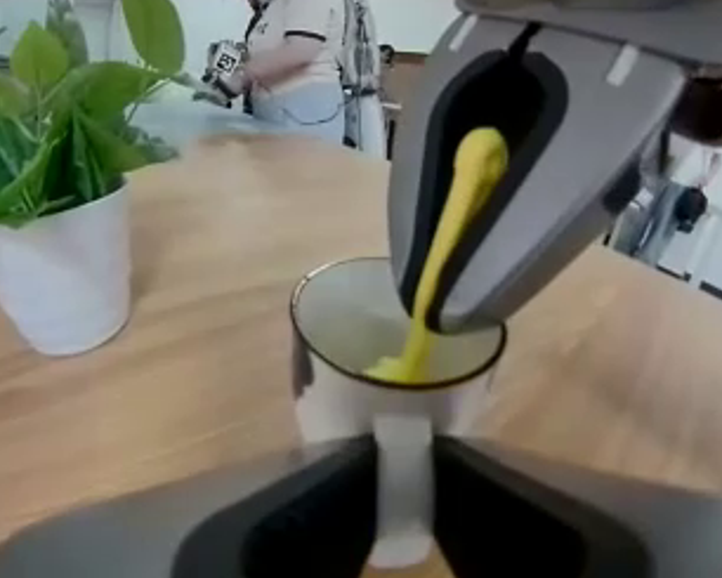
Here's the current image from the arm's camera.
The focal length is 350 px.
less depth (the spot at (142,142) vs the spot at (147,55)) = The spot at (147,55)
less depth (the spot at (635,140) vs the spot at (128,366)) = The spot at (635,140)
less depth (the spot at (317,161) vs the spot at (175,310)) = The spot at (175,310)
